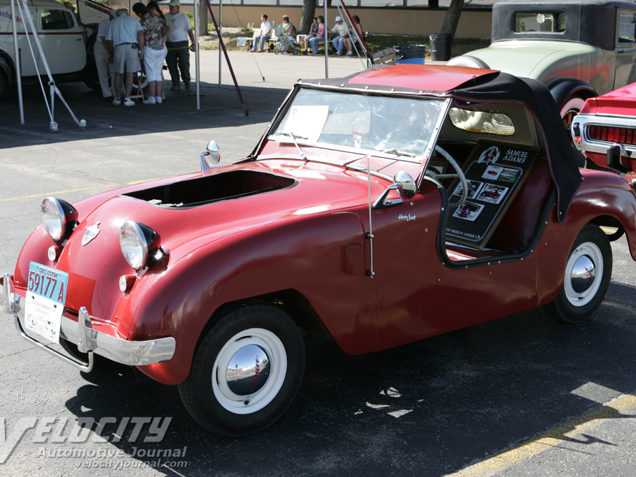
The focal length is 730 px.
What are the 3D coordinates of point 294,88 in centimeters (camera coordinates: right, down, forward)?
(-16, -103, 501)

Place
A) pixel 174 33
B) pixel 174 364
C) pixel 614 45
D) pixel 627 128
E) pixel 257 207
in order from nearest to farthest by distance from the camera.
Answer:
1. pixel 174 364
2. pixel 257 207
3. pixel 627 128
4. pixel 614 45
5. pixel 174 33

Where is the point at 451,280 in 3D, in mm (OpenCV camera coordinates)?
(750, 236, 4082)

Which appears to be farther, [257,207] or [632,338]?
[632,338]

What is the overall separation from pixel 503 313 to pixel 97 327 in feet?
7.82

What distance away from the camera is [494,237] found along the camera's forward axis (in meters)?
4.91

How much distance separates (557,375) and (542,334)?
2.08 feet

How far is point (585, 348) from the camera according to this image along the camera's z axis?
459 centimetres

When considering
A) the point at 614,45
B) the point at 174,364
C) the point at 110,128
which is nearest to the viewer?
the point at 174,364

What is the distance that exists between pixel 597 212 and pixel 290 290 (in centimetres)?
237

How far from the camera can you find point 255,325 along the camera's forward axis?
11.2 feet

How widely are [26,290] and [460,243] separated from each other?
273 cm

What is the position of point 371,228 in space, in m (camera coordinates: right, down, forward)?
(0.27, -0.05, 3.73)

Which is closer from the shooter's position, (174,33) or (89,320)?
(89,320)

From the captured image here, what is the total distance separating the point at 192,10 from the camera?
4076 centimetres

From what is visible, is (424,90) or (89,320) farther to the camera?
(424,90)

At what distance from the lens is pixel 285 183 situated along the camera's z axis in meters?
4.32

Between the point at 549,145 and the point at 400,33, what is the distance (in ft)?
100

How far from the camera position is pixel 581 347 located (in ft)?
15.1

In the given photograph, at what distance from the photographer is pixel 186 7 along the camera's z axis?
137 ft

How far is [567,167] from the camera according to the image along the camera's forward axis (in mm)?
4648

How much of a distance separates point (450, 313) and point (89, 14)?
46.8 ft

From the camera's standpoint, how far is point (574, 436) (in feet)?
11.7
